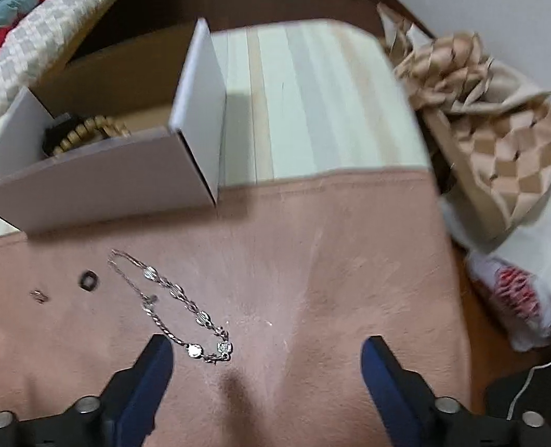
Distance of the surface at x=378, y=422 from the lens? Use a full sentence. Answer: The surface at x=378, y=422 has a depth from the camera of 13.0 centimetres.
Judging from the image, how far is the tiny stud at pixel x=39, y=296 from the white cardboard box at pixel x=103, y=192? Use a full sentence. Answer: A string stretched from the tiny stud at pixel x=39, y=296 to the white cardboard box at pixel x=103, y=192 would measure 9.8 centimetres.
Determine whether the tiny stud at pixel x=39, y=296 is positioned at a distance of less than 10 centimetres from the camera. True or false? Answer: false
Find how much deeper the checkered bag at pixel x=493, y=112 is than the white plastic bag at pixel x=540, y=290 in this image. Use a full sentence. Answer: From the viewpoint, the checkered bag at pixel x=493, y=112 is farther than the white plastic bag at pixel x=540, y=290 by approximately 11.9 centimetres.
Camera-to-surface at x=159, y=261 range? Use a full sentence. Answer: From the viewpoint of this photo, the surface at x=159, y=261 is 18.5 centimetres away.
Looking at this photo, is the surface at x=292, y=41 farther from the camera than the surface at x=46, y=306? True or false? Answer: true
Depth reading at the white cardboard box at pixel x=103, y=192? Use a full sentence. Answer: Measured from the camera, the white cardboard box at pixel x=103, y=192 is 17.5 centimetres away.
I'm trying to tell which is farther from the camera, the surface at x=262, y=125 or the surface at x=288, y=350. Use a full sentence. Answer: When the surface at x=262, y=125 and the surface at x=288, y=350 are compared by camera distance, the farther is the surface at x=262, y=125.
